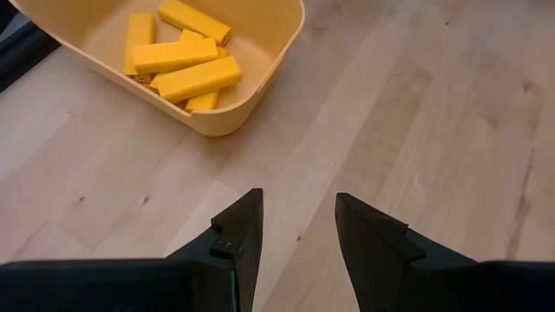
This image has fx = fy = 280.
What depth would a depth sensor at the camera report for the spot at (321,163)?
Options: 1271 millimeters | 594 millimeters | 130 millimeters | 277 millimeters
277 millimeters
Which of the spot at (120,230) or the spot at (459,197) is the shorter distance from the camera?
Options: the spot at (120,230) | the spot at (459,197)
the spot at (120,230)
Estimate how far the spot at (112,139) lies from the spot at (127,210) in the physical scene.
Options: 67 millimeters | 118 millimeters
67 millimeters
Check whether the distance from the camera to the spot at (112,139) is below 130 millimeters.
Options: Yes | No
No
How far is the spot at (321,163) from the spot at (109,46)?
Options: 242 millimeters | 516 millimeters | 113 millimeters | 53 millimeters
242 millimeters
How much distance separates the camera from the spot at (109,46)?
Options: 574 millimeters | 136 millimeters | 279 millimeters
279 millimeters
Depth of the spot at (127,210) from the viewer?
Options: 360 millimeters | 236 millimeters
236 millimeters
